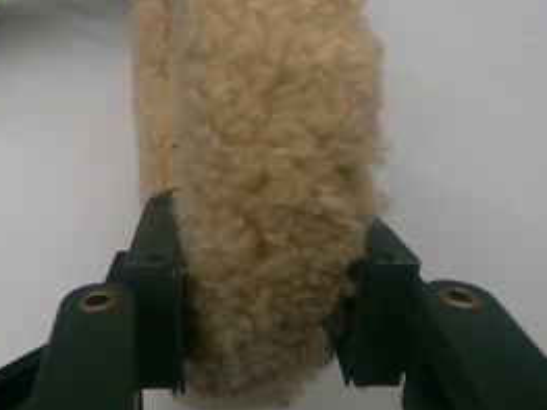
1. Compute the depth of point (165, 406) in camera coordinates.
From where the picture was taken, point (165, 406) is about 0.142 meters away.
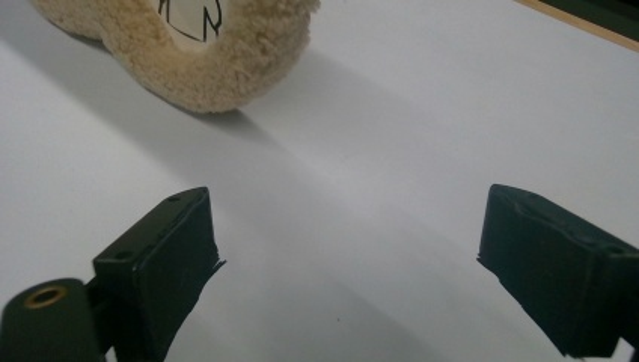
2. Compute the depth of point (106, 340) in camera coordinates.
From where the picture was taken, point (106, 340) is about 0.060 meters away.
